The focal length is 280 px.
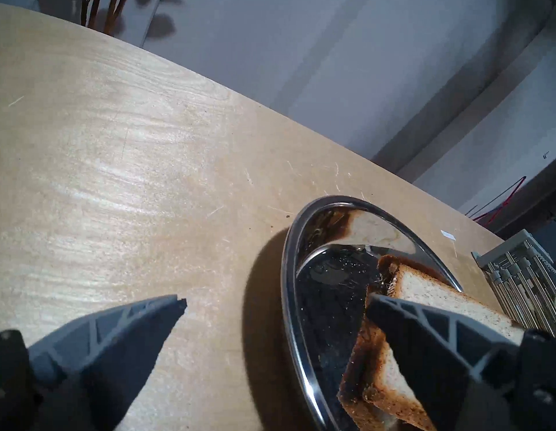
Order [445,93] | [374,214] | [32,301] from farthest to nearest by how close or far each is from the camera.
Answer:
[445,93], [374,214], [32,301]

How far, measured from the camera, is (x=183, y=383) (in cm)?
10.3

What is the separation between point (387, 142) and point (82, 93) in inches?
87.40

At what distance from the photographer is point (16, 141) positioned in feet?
0.395

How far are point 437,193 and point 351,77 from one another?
149.5cm

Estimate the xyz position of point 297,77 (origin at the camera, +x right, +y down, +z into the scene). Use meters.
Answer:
(0.106, -0.773, 1.532)

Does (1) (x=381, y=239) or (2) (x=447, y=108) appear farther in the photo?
(2) (x=447, y=108)

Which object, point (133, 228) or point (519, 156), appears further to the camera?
point (519, 156)

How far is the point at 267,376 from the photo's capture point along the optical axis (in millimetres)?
123

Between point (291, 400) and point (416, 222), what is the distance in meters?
0.305

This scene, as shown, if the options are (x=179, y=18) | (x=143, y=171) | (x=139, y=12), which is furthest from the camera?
(x=179, y=18)

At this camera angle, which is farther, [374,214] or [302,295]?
[374,214]

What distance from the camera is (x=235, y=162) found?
21.5 centimetres

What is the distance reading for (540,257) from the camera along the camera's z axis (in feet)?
1.173

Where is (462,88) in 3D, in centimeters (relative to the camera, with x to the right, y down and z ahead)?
(132.0, -91.3, 183.3)

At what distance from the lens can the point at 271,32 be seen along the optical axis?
4.540 feet

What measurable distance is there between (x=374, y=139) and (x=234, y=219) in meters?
2.108

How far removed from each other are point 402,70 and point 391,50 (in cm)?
14.8

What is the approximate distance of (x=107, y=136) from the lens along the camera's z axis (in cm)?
15.9

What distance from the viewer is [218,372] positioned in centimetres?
11.3

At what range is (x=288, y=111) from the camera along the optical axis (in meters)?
1.537

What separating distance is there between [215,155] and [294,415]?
0.563 ft

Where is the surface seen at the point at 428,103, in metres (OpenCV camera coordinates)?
(1.072, -0.797, 1.894)
